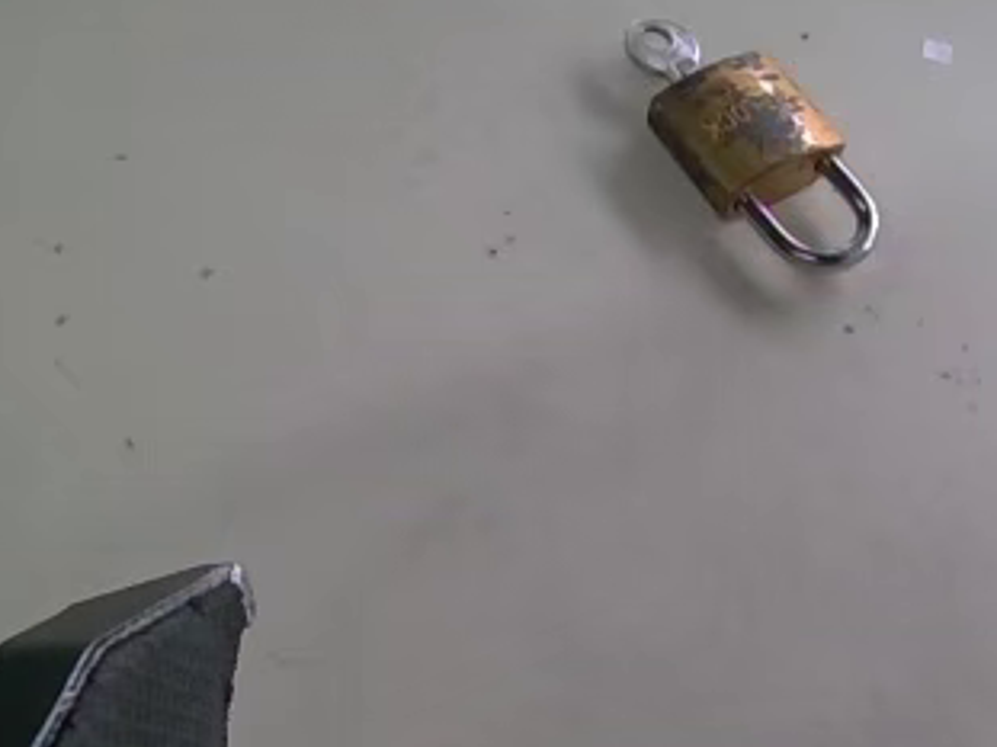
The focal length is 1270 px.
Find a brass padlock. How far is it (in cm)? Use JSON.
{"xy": [732, 120], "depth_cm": 20.0}
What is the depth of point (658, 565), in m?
0.16
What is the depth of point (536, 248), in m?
0.19
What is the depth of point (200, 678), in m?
0.09
